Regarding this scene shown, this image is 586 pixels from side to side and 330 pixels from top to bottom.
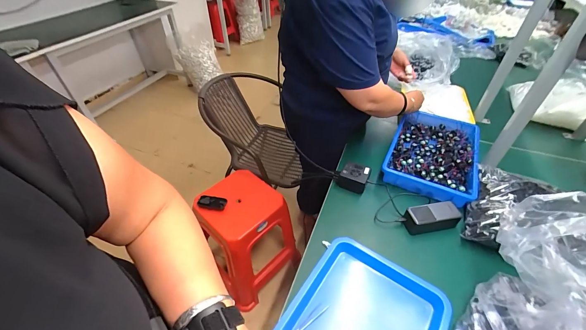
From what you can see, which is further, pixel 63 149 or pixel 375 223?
pixel 375 223

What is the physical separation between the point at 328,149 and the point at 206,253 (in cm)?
82.4

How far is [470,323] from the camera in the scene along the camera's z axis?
476 millimetres

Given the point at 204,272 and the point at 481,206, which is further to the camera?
the point at 481,206

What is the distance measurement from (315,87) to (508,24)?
7.599ft

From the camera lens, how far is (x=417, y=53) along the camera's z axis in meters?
1.39

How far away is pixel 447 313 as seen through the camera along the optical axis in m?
0.52

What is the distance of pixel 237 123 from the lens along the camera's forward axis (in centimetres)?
150.7

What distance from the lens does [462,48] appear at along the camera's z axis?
5.482 ft

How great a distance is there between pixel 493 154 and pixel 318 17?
667 mm

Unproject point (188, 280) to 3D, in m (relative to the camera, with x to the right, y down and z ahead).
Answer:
(-0.111, 0.122, 0.285)

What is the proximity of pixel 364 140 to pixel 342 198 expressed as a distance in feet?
1.10

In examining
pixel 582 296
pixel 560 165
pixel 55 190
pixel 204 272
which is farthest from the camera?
pixel 560 165

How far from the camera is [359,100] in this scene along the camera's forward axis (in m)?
0.75

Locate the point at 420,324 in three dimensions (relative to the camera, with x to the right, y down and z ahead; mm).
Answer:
(251, 312, 526)

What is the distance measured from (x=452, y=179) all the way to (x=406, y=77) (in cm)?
45.5

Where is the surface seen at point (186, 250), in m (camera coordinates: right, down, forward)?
(-0.121, 0.098, 0.305)

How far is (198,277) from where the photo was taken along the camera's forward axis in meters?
0.29

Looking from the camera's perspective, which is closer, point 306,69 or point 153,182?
point 153,182

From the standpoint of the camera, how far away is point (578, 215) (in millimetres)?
387

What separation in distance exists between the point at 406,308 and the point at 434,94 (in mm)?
941

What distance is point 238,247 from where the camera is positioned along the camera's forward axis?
3.482 feet

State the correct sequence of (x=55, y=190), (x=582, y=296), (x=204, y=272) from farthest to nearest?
(x=582, y=296) → (x=204, y=272) → (x=55, y=190)
